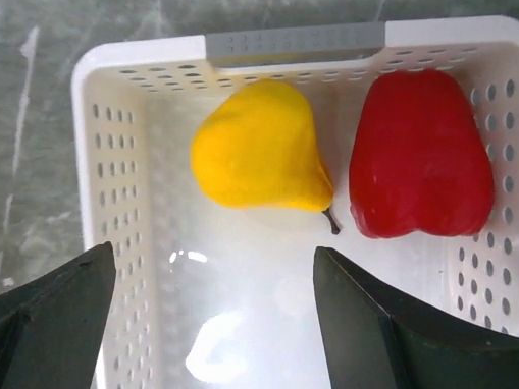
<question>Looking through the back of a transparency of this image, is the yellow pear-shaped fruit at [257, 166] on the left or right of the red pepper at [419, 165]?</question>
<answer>right</answer>
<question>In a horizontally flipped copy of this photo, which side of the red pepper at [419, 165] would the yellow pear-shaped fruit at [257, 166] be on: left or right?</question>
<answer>right</answer>
